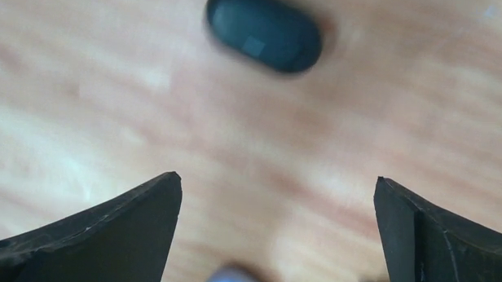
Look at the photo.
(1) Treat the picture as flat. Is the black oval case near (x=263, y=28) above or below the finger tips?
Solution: Above.
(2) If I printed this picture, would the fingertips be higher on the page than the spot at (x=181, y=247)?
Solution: Yep.
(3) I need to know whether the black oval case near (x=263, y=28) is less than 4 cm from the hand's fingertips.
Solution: Nope.
